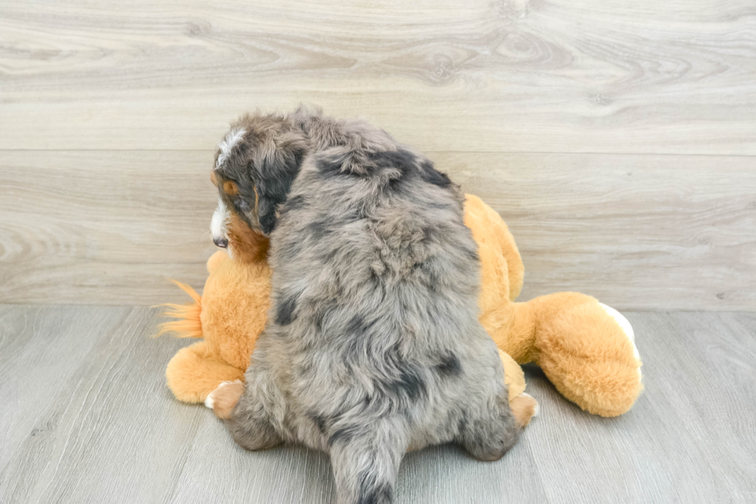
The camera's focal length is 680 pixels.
How far away does the puppy at pixel (358,300) sit from the point where this was shot?
It's 46.9 cm away.

Report the depth value at the orange plush toy at pixel (518,329).
About 62.3 cm from the camera.

Estimate depth: the spot at (386,333).
I'd estimate 46.9 cm.

